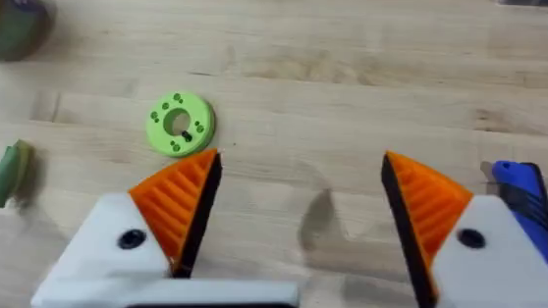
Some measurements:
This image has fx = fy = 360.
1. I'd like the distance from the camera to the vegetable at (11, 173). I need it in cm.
49.4 cm
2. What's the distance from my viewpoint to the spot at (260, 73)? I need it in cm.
47.7 cm
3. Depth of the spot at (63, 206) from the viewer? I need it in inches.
19.6 in
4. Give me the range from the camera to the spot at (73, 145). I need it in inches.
20.3 in
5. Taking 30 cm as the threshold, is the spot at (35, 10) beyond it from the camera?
yes
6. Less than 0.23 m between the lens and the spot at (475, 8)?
no
